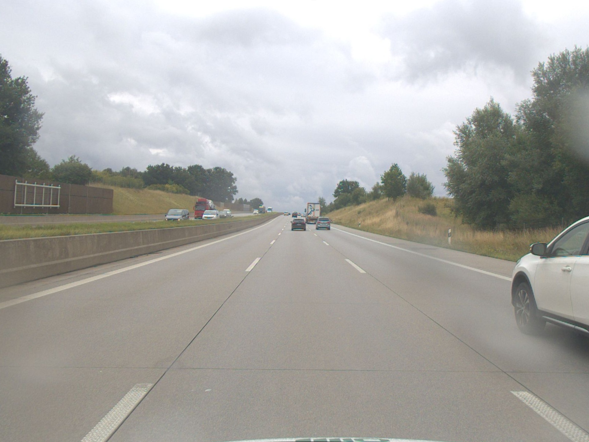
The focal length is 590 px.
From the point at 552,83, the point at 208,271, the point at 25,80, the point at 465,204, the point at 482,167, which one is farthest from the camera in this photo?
the point at 25,80

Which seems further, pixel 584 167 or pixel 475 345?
pixel 584 167

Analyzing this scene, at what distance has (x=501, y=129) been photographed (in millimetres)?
56443

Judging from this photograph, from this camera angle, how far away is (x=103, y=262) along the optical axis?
1968 cm

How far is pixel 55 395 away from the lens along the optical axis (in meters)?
5.19

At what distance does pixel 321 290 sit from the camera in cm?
1321

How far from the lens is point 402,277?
16269 millimetres

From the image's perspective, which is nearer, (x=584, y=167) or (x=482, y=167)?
(x=584, y=167)

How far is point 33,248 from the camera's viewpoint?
14.7 m

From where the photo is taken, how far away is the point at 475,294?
495 inches

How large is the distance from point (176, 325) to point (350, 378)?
11.7ft

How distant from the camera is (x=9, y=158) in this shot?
60074mm

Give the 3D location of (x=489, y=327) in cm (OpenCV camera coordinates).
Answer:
(290, 150, 874)

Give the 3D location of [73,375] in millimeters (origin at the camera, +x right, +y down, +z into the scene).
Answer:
(-2132, 1422, 5809)

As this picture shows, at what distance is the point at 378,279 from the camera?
1562 cm

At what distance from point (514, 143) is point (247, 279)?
148 ft

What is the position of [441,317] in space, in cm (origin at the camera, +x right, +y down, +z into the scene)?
(236, 148, 951)

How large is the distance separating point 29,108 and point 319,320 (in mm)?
61389

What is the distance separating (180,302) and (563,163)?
30.5 meters

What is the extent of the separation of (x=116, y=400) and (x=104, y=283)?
9.36 m

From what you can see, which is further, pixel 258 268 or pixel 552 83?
pixel 552 83

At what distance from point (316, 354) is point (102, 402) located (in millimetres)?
2613

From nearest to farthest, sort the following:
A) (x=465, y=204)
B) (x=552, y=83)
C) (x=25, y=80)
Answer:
(x=552, y=83) < (x=465, y=204) < (x=25, y=80)
